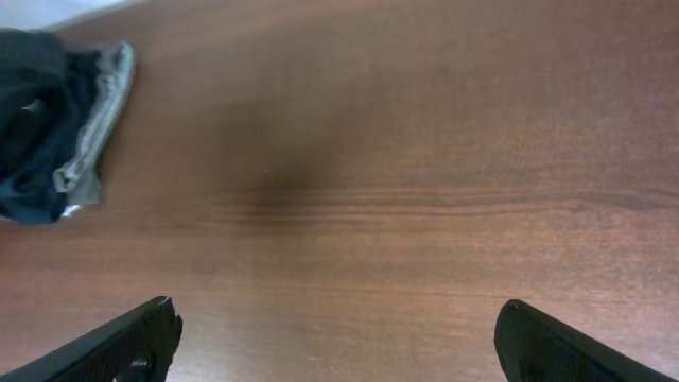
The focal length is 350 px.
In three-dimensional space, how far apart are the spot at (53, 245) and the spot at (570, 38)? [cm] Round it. Around 70 cm
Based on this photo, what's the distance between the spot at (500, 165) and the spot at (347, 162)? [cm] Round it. Around 15 cm
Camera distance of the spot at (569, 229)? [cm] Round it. Around 29 cm
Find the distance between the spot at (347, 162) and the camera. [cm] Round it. Around 37 cm
